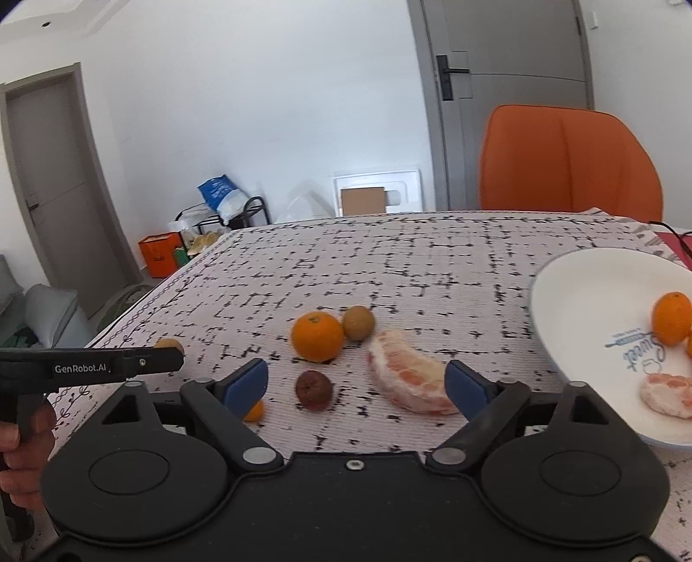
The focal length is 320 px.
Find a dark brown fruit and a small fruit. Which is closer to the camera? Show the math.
Dark brown fruit: at (313, 387), depth ≈ 19.1 cm
Small fruit: at (318, 332), depth ≈ 22.5 cm
Depths: 19.1 < 22.5
Answer: dark brown fruit
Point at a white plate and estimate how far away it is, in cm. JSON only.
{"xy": [592, 299], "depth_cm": 21.4}
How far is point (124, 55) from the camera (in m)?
1.477
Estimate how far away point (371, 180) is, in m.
1.666
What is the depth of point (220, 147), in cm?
179.1
